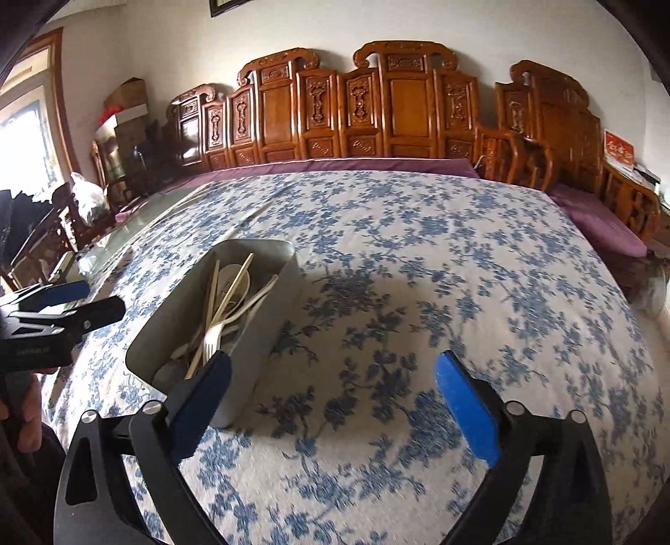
### Which of the two, the point at (311, 69) or the point at (182, 172), is further from the camera?
the point at (182, 172)

### Relative to the camera, is the point at (259, 481) farther off than the tray at (268, 319)?
no

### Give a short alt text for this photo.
Gripper over a floral tablecloth with a utensil bin

### Between the point at (182, 207) and the point at (414, 223), what's closest to the camera?
the point at (414, 223)

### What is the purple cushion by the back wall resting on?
It is on the seat of the carved wooden bench.

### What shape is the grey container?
It is a long rectangular box with an open top and rounded corners.

